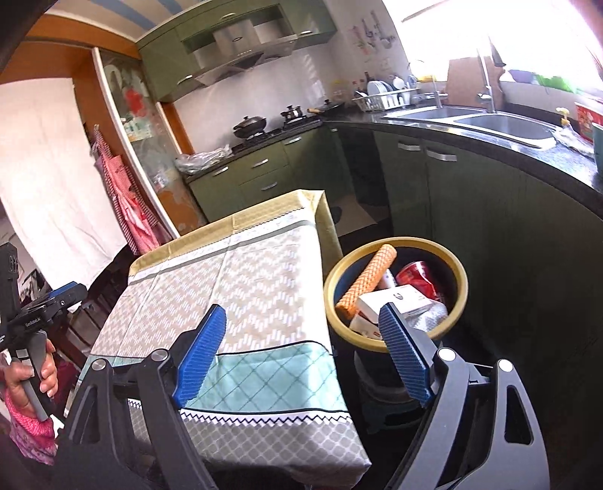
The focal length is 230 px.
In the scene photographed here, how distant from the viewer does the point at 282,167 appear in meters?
1.866

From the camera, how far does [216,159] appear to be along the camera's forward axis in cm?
185.5

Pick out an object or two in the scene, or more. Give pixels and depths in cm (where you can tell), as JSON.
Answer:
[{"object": "orange foam net", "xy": [366, 281]}, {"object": "red can", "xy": [418, 277], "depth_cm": 35.1}, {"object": "white tape box", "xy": [396, 300]}, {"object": "yellow-rimmed bin", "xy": [462, 298], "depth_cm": 25.6}]

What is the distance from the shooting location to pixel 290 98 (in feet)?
6.521

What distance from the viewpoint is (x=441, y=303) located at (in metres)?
0.303

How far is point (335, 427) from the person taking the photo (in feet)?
0.551

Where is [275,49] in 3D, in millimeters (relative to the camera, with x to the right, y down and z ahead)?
(-206, -1770, 1486)

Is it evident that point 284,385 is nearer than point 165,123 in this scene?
Yes

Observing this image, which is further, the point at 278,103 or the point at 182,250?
the point at 278,103

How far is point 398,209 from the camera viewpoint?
3.523 feet

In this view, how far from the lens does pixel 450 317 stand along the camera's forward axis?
243mm

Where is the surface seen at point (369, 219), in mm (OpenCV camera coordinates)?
(545, -224, 1708)

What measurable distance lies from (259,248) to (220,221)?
220 millimetres

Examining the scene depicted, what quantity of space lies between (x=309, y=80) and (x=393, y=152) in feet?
5.564

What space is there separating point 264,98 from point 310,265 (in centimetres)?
223.4

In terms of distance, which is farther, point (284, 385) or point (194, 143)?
point (194, 143)

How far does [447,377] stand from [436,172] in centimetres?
73.8

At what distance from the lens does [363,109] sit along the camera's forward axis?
142.1 cm
